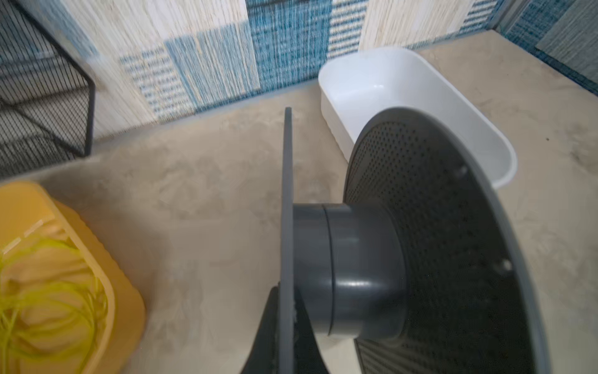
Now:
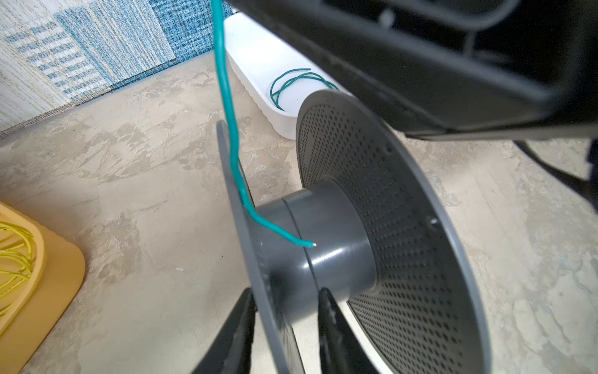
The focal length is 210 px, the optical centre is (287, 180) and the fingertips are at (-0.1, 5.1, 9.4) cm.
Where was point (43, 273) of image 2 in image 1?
[111, 337]
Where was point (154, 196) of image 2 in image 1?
[224, 249]
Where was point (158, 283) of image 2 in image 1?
[215, 367]
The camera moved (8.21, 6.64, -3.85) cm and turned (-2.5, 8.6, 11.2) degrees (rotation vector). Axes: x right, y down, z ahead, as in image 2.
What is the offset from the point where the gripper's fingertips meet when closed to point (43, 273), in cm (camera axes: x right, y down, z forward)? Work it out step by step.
In image 1: (111, 337)
Lens distortion: small
Without the rotation = (111, 337) rotated by (2.5, -8.6, -11.2) degrees = (97, 381)
Shift in y = 381 - 273 = 108 px
Pixels from centre = 381 - 180 = 201 px
Depth = (focal length × move down - pixels from centre × move ahead) / shift = (210 × 6.64 - 201 × (-3.85)) / 108 = (1394.4 - (-773.85)) / 108 = 2168.25 / 108 = 20.1 cm
Right of the camera ≈ -23.5 cm
Down from the camera ≈ 8.4 cm
Offset = (right, down, depth) - fingertips = (-23.5, 8.4, 20.1) - (-0.1, 5.1, 9.4) = (-23.4, 3.3, 10.7) cm
Would closing now pinch that exact spot? no
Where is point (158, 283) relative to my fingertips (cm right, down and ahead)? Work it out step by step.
In image 1: (215, 367)
Lens distortion: small
Without the rotation = (215, 367) rotated by (2.5, -8.6, -11.2) degrees = (220, 373)
Shift in y = 373 - 283 = 90 px
Pixels from centre = 373 - 180 = 193 px
Depth = (focal length × move down - pixels from centre × move ahead) / shift = (210 × 6.64 - 193 × (-3.85)) / 90 = (1394.4 - (-743.05)) / 90 = 2137.45 / 90 = 23.7 cm
Right of the camera ≈ -14.5 cm
Down from the camera ≈ 10.8 cm
Offset = (right, down, depth) - fingertips = (-14.5, 10.8, 23.7) - (-0.1, 5.1, 9.4) = (-14.4, 5.7, 14.3) cm
Would closing now pinch that exact spot? no
